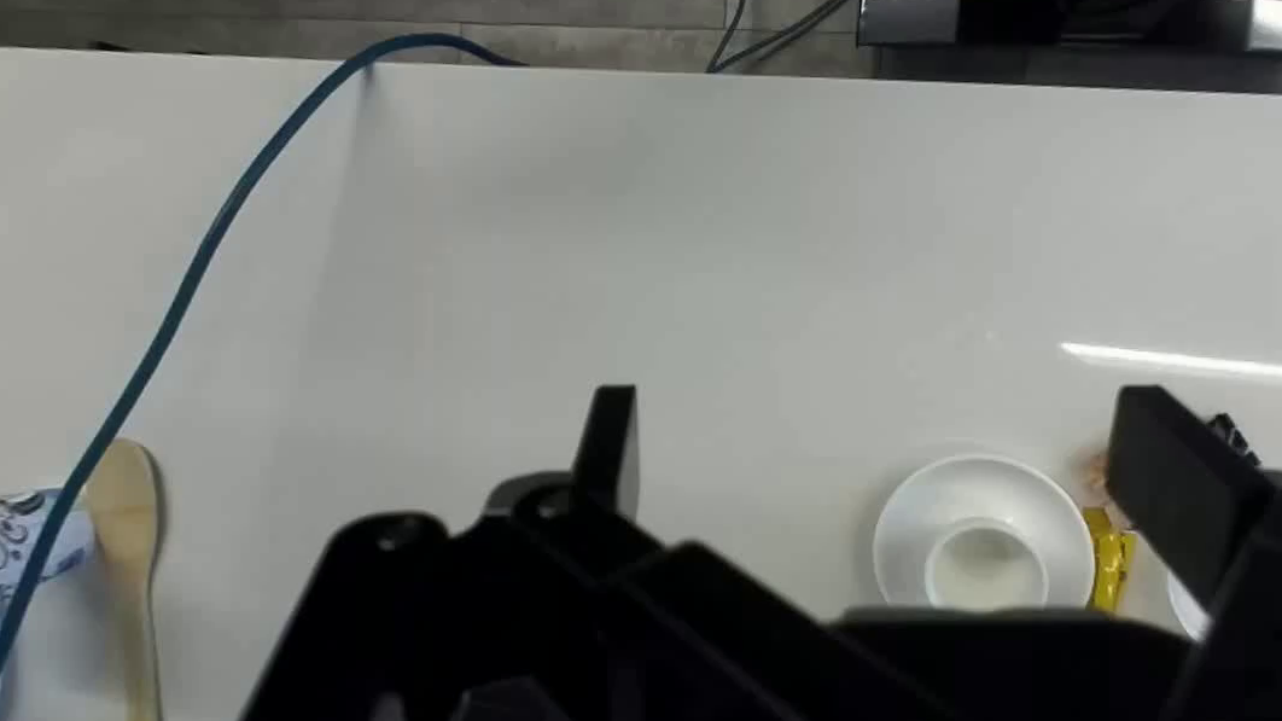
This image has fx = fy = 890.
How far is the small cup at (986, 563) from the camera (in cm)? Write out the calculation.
True span: about 6.8 cm
Opposite edges: (925, 563), (1043, 563)
Apparent span = 1043 - 925 = 118 px
Depth = focal length * true span / apparent span = 890 * 6.8 / 118 = 51.3 cm
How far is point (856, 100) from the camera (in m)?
0.52
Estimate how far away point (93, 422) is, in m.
0.67
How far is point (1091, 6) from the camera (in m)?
1.03
